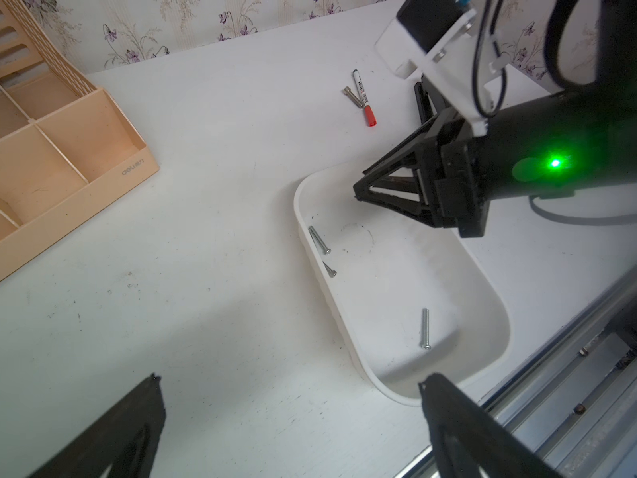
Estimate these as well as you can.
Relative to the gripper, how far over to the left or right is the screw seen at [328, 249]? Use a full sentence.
To line the gripper up with the screw seen at [328, 249], it needs to move 1.6 inches to the right.
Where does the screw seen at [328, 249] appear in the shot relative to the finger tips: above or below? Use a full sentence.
The screw seen at [328, 249] appears above the finger tips in the shot.
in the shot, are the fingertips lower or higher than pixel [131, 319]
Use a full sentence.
In the shot, the fingertips appear lower than pixel [131, 319].
